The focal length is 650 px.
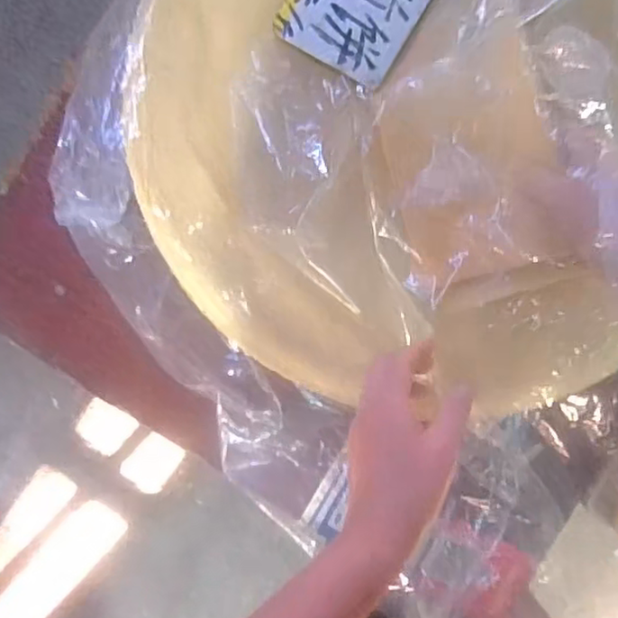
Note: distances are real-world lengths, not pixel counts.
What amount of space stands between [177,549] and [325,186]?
1.171 meters

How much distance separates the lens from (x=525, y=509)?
2.034 ft

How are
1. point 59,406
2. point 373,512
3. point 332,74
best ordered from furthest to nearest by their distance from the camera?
point 59,406 → point 332,74 → point 373,512

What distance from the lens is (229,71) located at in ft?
1.910

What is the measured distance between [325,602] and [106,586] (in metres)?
1.281

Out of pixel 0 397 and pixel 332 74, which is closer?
pixel 332 74

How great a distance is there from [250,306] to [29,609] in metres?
1.291

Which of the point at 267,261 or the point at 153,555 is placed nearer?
the point at 267,261

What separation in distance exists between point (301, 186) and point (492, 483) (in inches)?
13.41

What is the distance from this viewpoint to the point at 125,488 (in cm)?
149.2

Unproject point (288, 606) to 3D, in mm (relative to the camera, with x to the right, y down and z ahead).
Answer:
(-11, 180, 405)

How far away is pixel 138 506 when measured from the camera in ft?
4.898

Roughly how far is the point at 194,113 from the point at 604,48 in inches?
14.00

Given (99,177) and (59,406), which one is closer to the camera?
(99,177)

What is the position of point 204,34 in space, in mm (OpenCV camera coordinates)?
(-91, -242, 577)

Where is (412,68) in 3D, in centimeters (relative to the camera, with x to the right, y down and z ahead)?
(8.9, -20.7, 54.8)

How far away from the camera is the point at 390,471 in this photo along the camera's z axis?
44.7cm

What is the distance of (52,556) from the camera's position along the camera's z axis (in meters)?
1.534

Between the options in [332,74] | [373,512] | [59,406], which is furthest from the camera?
[59,406]

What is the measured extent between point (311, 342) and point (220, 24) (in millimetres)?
291

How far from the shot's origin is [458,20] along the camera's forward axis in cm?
55.1

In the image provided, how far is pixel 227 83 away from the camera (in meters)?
0.582

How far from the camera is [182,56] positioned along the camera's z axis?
22.72 inches
